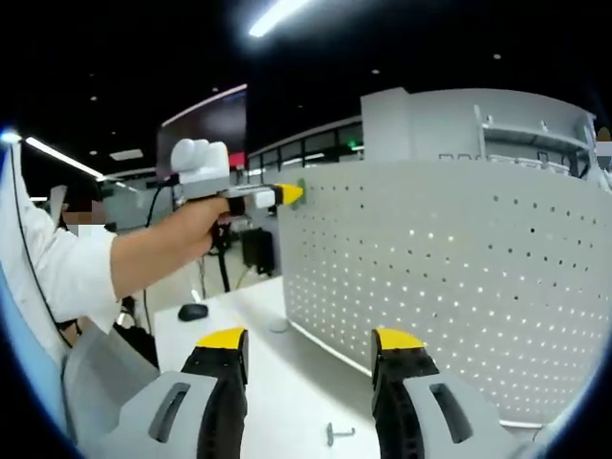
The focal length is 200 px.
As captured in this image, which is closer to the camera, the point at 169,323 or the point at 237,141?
the point at 169,323

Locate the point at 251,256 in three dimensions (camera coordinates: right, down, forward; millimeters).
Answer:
(-799, 293, 2731)

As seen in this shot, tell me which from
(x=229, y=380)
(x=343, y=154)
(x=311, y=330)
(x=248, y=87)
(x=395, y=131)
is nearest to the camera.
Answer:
(x=229, y=380)

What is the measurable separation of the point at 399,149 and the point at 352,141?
154.2 centimetres

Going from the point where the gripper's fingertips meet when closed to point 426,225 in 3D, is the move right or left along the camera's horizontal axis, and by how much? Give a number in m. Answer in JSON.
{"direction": "right", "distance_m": 0.125}

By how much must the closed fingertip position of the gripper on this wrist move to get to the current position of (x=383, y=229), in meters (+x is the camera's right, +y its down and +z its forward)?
(0.087, -0.063, 0.127)

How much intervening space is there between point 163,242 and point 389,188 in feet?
0.926

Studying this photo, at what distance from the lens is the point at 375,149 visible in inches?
102.76

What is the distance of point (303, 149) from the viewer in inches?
182.99

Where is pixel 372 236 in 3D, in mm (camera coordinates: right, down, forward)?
(87, 1, 270)

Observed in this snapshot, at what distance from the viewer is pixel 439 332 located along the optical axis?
204 millimetres

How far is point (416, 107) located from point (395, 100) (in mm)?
324

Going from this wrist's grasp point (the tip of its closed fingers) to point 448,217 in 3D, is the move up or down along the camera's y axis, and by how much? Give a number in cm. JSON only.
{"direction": "up", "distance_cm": 7.6}

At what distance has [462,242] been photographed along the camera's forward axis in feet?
0.579

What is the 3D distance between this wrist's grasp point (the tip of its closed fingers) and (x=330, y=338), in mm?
295

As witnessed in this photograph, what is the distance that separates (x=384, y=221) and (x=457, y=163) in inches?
4.78

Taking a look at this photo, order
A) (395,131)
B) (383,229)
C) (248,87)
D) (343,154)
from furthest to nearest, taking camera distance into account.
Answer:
(343,154) → (395,131) → (248,87) → (383,229)

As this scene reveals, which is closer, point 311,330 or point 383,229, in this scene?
point 383,229

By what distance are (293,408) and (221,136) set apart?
82.4 cm

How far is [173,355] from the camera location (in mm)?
322

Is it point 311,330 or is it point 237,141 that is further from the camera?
point 237,141

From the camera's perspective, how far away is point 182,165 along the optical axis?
191 millimetres

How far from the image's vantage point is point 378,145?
8.427 ft

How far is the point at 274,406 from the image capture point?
0.242 metres

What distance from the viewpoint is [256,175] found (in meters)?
5.414

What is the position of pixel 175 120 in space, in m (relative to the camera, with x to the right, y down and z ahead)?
(-0.629, -0.540, 0.681)

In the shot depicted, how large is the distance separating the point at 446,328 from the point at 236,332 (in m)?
0.247
